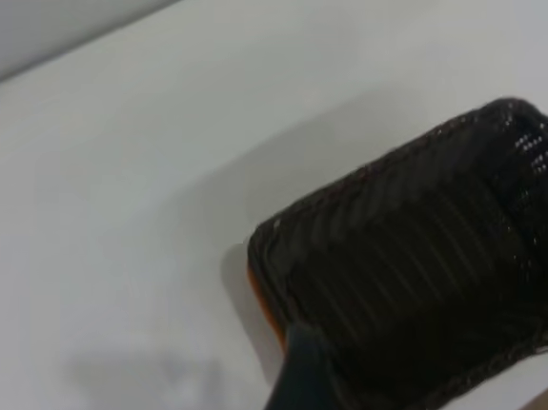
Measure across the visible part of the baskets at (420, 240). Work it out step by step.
Actual size ≈ 21.5 cm
Endpoints: (377, 159), (492, 376)
Size in the image = √((492 - 377)² + (376 - 159)²) = 246 px
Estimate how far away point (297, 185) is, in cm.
63.6
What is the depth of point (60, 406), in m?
0.55
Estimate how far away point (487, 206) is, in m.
0.60
